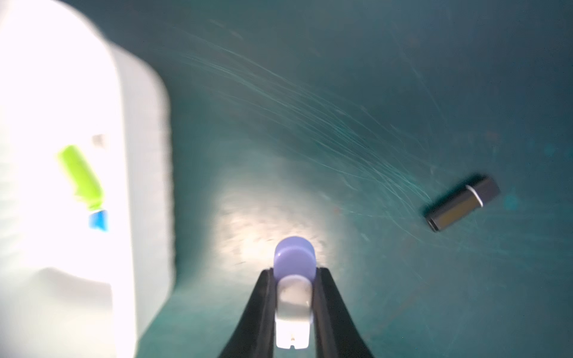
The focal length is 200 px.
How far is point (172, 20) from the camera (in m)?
0.171
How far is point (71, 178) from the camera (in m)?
0.179
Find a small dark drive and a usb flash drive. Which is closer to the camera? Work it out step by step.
Small dark drive: at (462, 203), depth ≈ 16.5 cm
Usb flash drive: at (292, 298), depth ≈ 8.5 cm
Depths: 8.5 < 16.5
Closer to the camera: usb flash drive
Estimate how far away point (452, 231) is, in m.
0.176
